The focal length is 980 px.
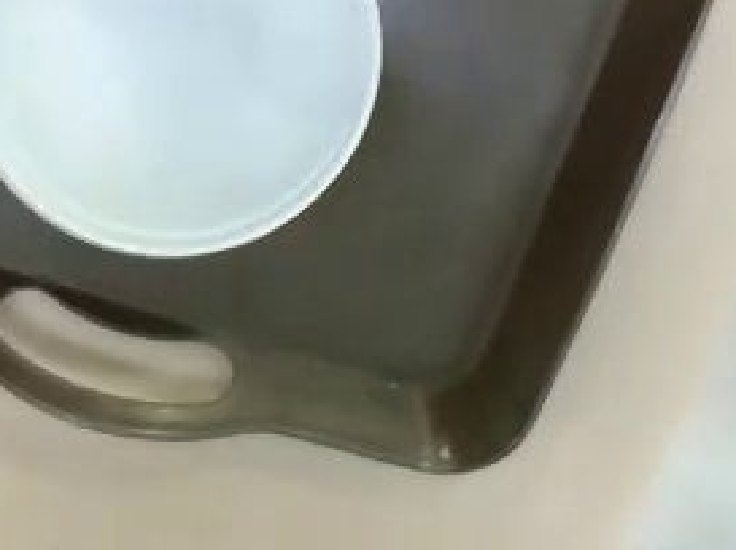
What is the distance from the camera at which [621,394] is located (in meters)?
0.360

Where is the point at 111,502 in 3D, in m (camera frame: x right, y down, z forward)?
(-0.097, 0.086, 0.356)

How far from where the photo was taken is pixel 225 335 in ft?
1.098

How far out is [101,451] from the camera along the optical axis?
1.144 ft

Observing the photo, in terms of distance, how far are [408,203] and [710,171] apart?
4.33 inches

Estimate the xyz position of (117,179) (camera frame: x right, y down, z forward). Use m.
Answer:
(-0.071, -0.028, 0.272)

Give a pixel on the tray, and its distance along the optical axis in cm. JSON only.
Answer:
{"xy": [562, 160], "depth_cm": 32.3}

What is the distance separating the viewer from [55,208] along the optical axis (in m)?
0.261

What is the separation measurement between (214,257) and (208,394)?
0.048 m

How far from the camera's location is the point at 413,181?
0.322 m

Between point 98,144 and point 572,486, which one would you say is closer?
point 98,144

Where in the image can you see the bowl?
[171,47]

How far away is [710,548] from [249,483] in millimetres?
1320

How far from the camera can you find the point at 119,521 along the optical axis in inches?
14.13

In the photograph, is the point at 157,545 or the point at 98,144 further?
the point at 157,545

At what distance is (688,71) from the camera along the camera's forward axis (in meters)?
0.321

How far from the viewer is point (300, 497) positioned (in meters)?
0.362

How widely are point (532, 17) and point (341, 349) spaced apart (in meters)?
0.130
